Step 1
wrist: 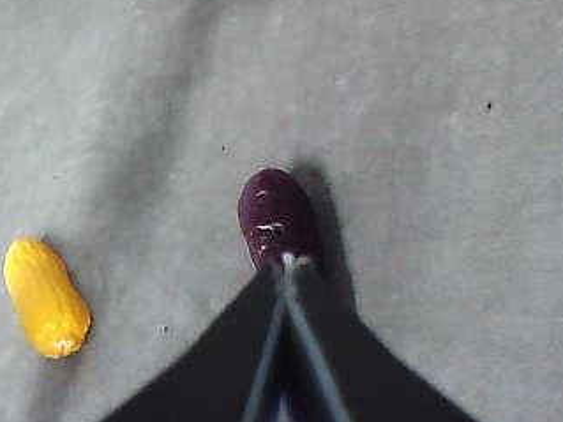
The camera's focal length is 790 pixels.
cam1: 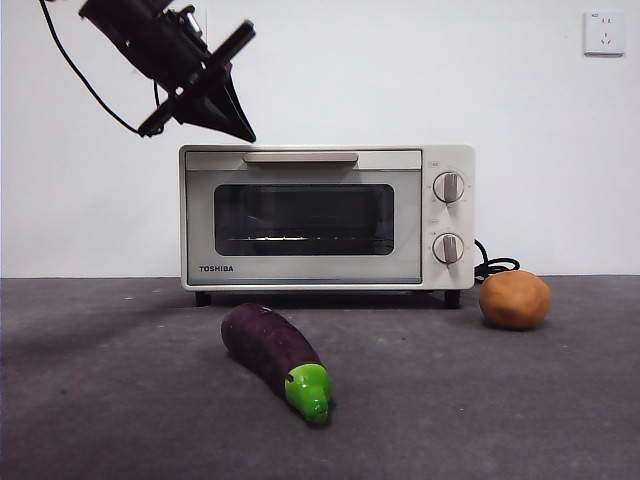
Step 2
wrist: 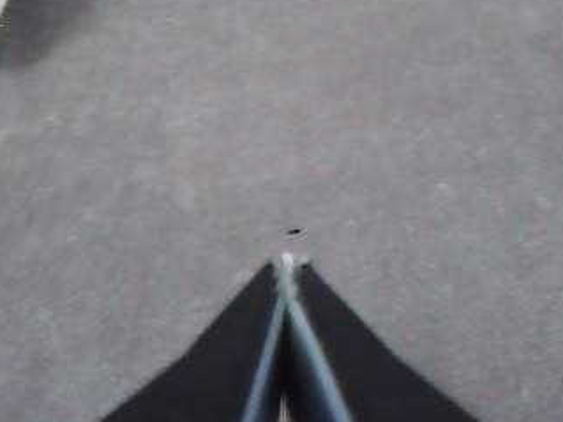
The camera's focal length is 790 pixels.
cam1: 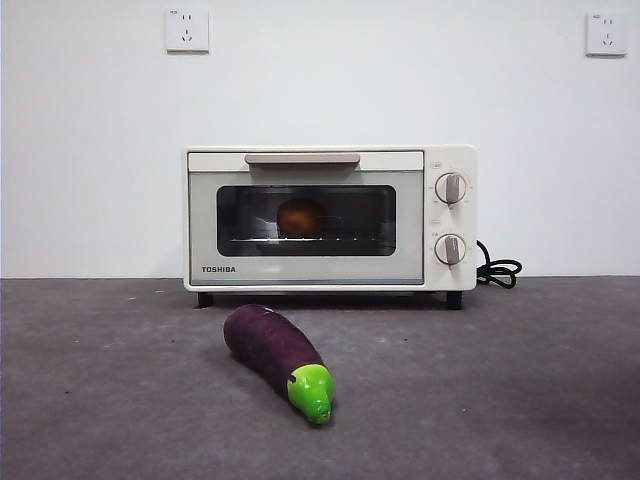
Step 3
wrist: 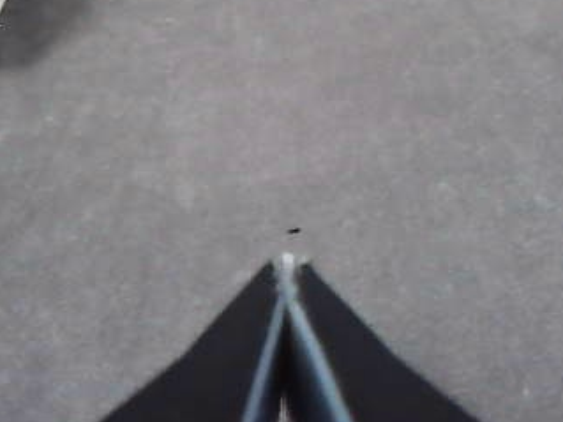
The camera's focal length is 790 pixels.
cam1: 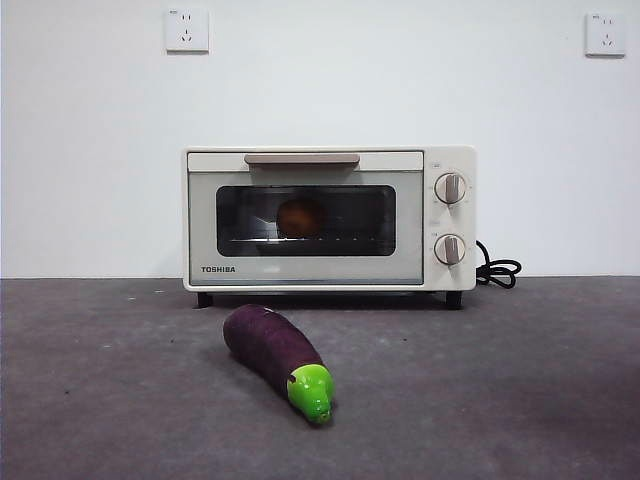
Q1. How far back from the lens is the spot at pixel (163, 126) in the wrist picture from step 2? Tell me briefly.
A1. It's roughly 38.4 cm from the lens.

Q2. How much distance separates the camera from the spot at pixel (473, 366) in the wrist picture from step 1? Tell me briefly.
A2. Close to 41.8 cm.

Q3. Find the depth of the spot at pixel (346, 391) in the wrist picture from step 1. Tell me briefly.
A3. Somewhere near 9.1 cm.

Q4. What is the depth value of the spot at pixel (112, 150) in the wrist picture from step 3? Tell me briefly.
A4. It's roughly 37.0 cm from the lens.

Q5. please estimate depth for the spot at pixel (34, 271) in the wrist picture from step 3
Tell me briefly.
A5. Looks like 31.2 cm.

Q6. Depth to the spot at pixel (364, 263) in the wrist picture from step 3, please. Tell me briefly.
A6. Somewhere near 30.6 cm.

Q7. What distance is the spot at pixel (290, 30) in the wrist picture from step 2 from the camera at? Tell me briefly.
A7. About 45.3 cm.

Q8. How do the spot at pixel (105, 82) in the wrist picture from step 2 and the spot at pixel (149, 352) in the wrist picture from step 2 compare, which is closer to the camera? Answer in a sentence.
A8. That's the spot at pixel (149, 352) in the wrist picture from step 2.

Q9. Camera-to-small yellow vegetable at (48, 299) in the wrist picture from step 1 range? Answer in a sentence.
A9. The small yellow vegetable at (48, 299) in the wrist picture from step 1 sits about 62.3 cm away.

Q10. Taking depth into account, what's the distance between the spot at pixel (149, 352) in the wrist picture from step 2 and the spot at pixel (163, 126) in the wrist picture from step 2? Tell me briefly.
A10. About 13.8 cm apart.

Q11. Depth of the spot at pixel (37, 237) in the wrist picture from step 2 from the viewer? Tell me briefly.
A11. About 32.6 cm.

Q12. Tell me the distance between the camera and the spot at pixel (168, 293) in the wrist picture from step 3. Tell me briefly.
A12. 29.9 cm or so.

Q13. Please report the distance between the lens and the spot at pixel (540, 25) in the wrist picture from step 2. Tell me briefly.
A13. Around 44.2 cm.

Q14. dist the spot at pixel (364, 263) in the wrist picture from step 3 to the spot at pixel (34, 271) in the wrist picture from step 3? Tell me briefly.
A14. Looks like 12.7 cm.

